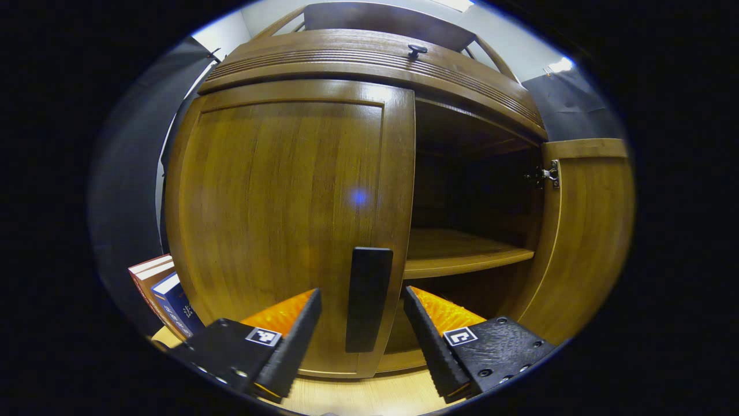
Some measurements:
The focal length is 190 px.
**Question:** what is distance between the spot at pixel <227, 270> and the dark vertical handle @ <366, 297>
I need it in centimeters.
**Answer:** 14.1 cm.

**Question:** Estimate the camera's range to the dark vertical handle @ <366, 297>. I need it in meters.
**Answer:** 0.139 m.

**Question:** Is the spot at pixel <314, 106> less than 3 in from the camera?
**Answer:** Nope.

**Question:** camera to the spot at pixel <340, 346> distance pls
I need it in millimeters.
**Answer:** 163 mm.

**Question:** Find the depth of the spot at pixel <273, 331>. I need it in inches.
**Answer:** 2.8 in.

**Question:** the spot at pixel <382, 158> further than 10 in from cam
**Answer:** Nope.

